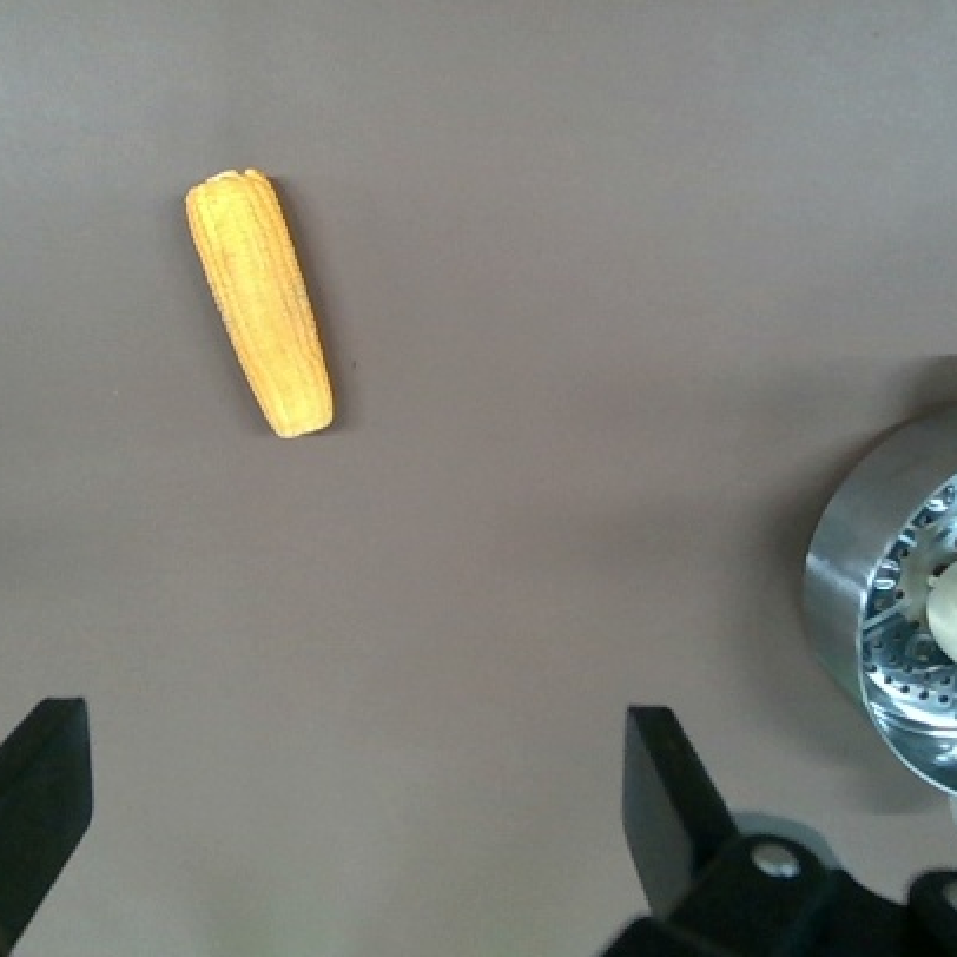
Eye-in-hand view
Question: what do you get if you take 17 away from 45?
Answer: 45 minus 17 is 28.

Question: Tell me the width of the corn at column 260, row 307 in the real world.
Answer: That'd be about 5.0 cm.

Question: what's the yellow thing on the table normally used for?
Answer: eating as food

Question: Quick one: depth of the corn at column 260, row 307?
Answer: Maybe 50.7 cm.

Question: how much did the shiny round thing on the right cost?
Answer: i can't tell its price from the photo.

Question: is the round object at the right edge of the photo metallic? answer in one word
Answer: yes

